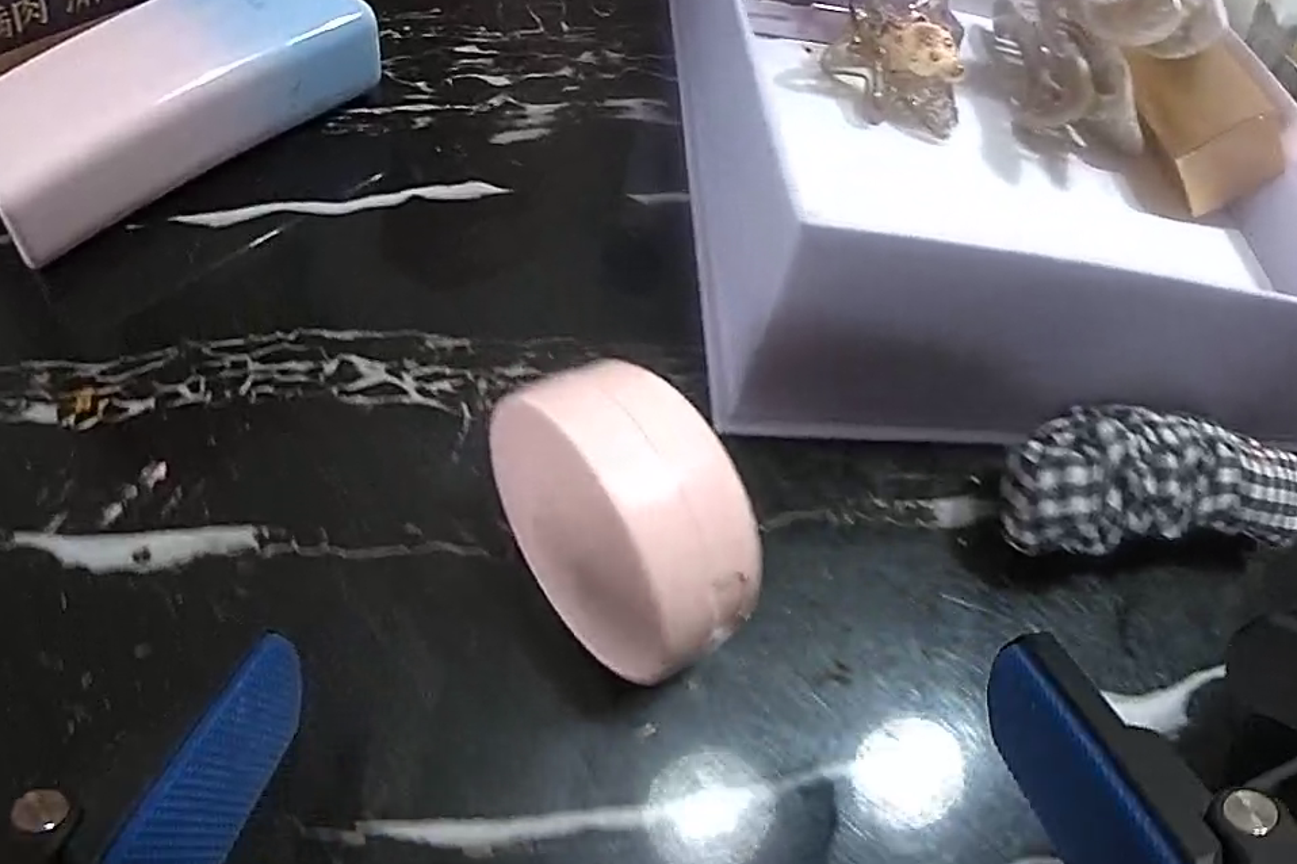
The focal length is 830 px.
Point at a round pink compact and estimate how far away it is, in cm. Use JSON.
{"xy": [627, 505], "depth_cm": 11.0}
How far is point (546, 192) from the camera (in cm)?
21.7
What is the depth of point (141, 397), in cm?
16.5
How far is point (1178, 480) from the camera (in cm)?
15.1
